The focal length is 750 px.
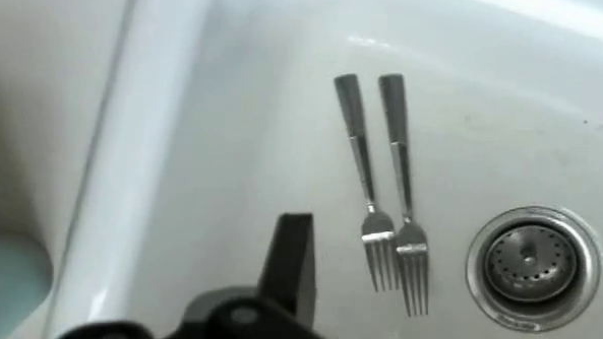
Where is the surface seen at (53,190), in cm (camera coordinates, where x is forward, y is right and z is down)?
(49.3, -15.6, 1.3)

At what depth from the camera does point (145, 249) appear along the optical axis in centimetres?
49.5

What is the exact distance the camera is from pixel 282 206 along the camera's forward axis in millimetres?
660

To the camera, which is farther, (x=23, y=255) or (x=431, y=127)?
(x=431, y=127)

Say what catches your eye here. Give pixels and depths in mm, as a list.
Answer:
- drain (531, 260): 644 mm

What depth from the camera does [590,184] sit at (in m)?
0.613

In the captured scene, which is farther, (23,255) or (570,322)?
(570,322)

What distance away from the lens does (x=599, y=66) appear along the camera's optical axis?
57.8cm

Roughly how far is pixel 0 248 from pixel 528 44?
0.404 meters

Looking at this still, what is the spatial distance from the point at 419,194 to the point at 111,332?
545 millimetres

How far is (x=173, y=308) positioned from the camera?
614 millimetres

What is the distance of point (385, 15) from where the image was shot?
591mm

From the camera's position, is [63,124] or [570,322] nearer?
[63,124]

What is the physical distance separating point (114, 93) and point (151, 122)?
0.029 metres

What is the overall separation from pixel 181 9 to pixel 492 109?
0.287 meters

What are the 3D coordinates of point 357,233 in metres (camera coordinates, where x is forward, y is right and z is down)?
(0.655, 0.050, 0.057)

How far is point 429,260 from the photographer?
65.3cm

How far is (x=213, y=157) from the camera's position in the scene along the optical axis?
0.564 m
